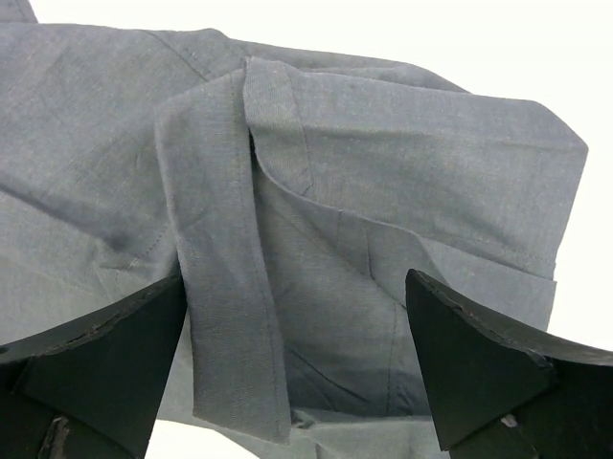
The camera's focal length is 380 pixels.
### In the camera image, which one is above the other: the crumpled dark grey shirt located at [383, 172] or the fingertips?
the crumpled dark grey shirt located at [383, 172]

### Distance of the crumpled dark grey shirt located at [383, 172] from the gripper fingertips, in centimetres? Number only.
6.8

